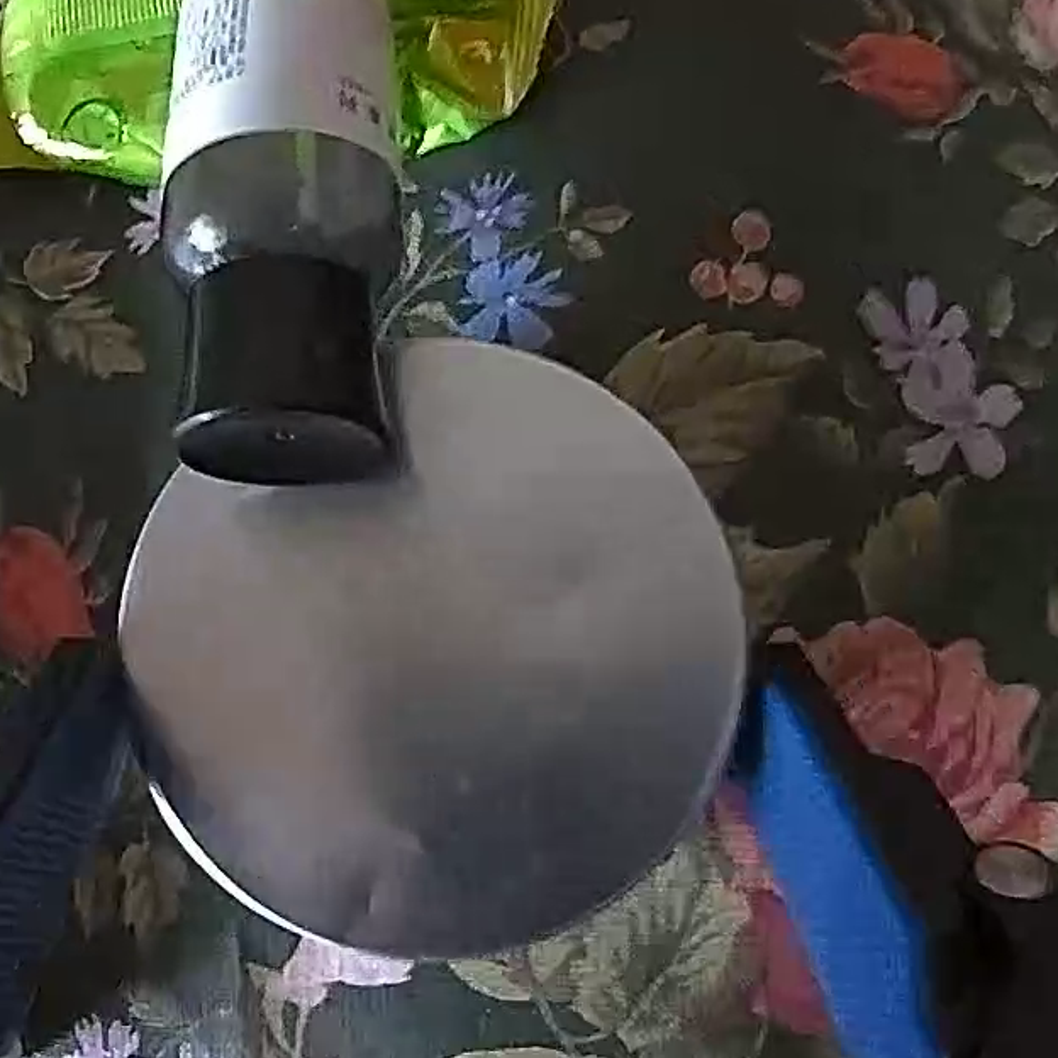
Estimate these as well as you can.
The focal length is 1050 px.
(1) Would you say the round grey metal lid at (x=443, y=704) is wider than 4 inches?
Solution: no
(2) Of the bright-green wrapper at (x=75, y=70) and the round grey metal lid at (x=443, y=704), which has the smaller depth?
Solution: the round grey metal lid
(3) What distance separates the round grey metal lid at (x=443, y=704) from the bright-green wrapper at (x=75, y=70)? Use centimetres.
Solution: 10 centimetres
